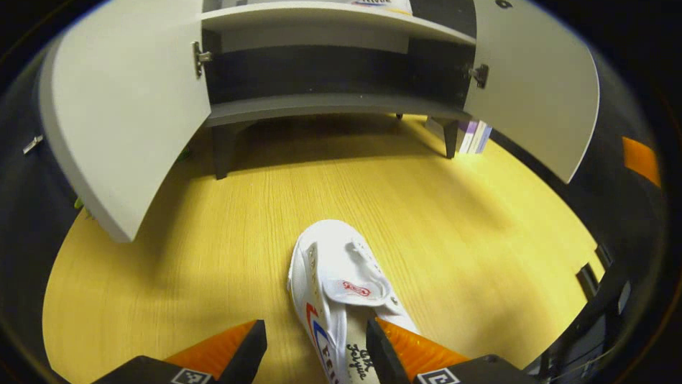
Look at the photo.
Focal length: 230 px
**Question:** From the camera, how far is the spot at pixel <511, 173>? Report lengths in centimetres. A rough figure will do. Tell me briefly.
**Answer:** In this image, the depth of the spot at pixel <511, 173> is roughly 49 centimetres.

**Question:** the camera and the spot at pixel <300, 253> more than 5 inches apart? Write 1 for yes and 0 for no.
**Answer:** 1

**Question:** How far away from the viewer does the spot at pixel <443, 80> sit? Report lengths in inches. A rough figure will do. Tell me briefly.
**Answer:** The spot at pixel <443, 80> has a depth from the camera of 17 inches.

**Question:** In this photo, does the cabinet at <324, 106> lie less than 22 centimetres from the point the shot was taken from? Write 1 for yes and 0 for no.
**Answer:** 0

